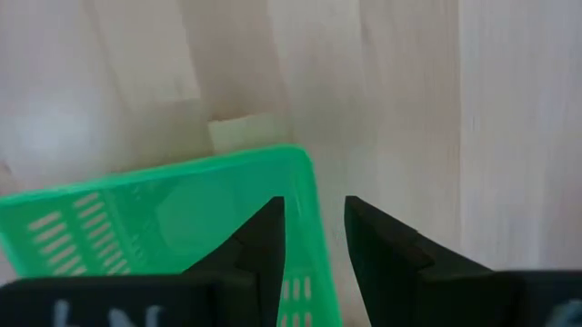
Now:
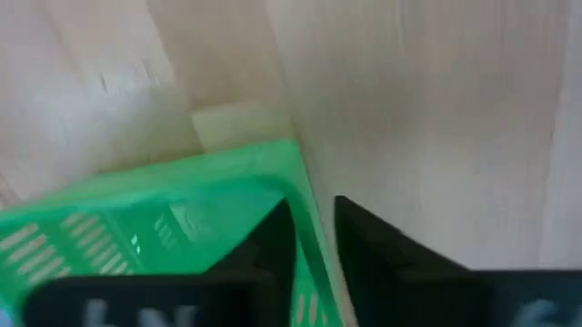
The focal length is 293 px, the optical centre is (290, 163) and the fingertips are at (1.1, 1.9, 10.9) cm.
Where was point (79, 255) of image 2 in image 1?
[89, 245]
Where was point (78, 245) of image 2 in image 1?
[89, 236]
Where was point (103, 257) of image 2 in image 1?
[107, 251]
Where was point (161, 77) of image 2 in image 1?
[188, 93]
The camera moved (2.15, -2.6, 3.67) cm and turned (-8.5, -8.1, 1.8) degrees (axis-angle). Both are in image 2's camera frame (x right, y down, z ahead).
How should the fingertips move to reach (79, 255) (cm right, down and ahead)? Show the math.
Same point in image 1: (89, 245)
Lens distortion: small
With the camera's turn undone = (89, 245) rotated by (8.5, 8.1, -1.8) degrees = (151, 200)
Parallax in x = 151 - 79 = 72 px
Pixels from centre = 151 - 290 = -139 px
Depth = (focal length × move right - pixels from centre × move ahead) / parallax = (293 × 2.15 - (-139) × 3.67) / 72 = (629.95 - (-510.13)) / 72 = 1140.08 / 72 = 15.8 cm
Right of the camera ≈ -11.5 cm
Down from the camera ≈ 5.1 cm
Offset = (right, down, depth) - fingertips = (-11.5, 5.1, 15.8) - (1.1, 1.9, 10.9) = (-12.6, 3.2, 4.9) cm
Would closing now pinch that exact spot? no
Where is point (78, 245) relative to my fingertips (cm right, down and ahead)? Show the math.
Same point in image 1: (89, 236)
Lens distortion: small
With the camera's turn undone = (89, 236) rotated by (8.5, 8.1, -1.8) degrees = (150, 192)
Parallax in x = 150 - 78 = 72 px
Pixels from centre = 150 - 290 = -140 px
Depth = (focal length × move right - pixels from centre × move ahead) / parallax = (293 × 2.15 - (-140) × 3.67) / 72 = (629.95 - (-513.8)) / 72 = 1143.75 / 72 = 15.9 cm
Right of the camera = (x - centre x) × depth / focal length = (78 - 290) × 15.9 / 293 = -11.5 cm
Down from the camera = (y - centre y) × depth / focal length = (245 - 163) × 15.9 / 293 = 4.4 cm
Offset = (right, down, depth) - fingertips = (-11.5, 4.4, 15.9) - (1.1, 1.9, 10.9) = (-12.6, 2.5, 5.0) cm
Would closing now pinch that exact spot? no
